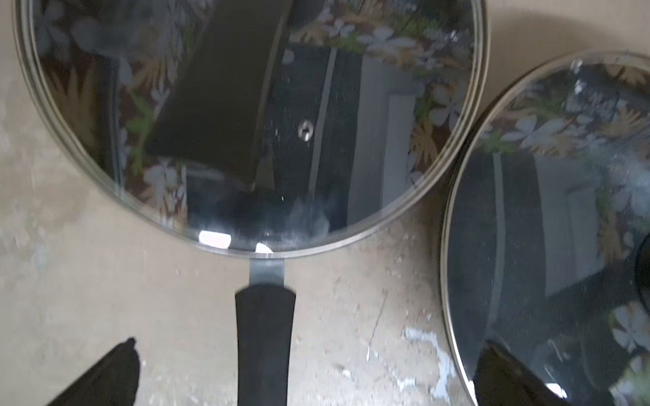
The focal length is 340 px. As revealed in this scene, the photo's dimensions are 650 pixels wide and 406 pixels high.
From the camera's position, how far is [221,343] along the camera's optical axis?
0.950 feet

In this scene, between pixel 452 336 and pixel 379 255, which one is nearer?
pixel 452 336

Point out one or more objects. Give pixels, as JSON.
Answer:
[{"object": "like glass lid", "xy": [565, 213]}, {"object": "pot lid", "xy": [380, 28]}]

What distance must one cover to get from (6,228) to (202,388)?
0.20 metres

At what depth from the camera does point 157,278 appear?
0.28 meters

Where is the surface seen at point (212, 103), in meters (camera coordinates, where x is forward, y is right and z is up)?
(0.127, -0.044, 0.036)

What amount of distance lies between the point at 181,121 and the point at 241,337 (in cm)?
13.7

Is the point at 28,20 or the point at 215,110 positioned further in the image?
the point at 28,20

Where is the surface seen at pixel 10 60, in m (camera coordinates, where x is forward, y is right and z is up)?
(0.263, -0.261, 0.110)

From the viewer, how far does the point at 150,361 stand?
27.9 centimetres

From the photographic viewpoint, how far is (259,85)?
5.23 inches

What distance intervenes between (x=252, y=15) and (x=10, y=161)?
256 mm

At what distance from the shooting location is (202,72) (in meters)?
0.13

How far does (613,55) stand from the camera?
0.26 metres

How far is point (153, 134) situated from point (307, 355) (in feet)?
0.77

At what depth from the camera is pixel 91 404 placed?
0.08 meters

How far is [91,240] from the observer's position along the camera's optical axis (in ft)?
0.89

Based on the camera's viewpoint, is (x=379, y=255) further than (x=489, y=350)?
Yes
